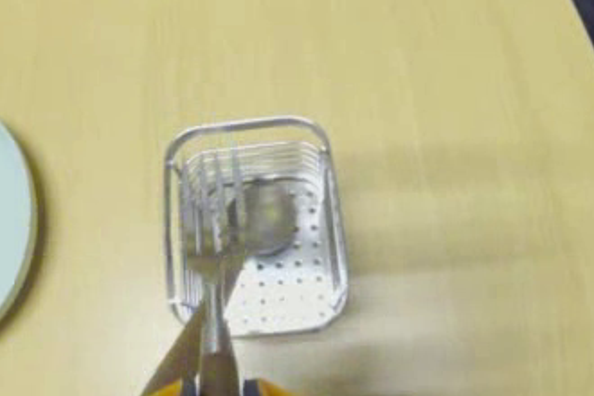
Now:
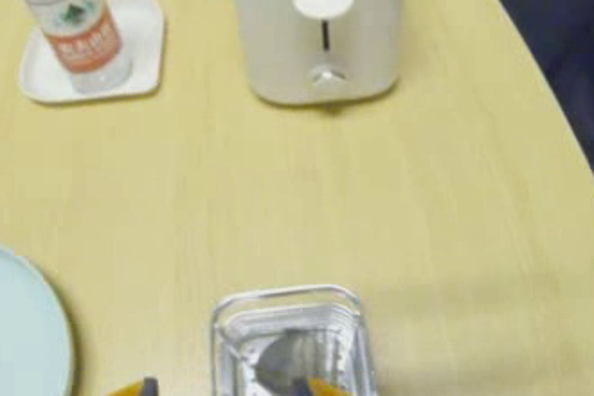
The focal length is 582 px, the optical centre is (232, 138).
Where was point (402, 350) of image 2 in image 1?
[379, 213]
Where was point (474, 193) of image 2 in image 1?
[460, 45]
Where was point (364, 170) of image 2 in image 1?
[343, 17]
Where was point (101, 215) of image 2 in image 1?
[69, 66]
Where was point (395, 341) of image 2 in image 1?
[371, 202]
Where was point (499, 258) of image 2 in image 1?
[486, 113]
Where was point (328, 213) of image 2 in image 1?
[304, 59]
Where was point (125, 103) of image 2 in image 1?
out of view
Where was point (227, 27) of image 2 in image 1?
out of view
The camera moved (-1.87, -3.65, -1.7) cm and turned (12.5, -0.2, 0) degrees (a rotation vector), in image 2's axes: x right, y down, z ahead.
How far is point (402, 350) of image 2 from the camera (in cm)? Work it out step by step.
Match in image 1: (379, 213)
Lens distortion: too large to triangulate
Estimated depth ≈ 33.1 cm
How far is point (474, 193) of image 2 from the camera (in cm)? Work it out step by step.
Match in image 1: (460, 45)
Lens distortion: too large to triangulate
Estimated depth ≈ 39.9 cm
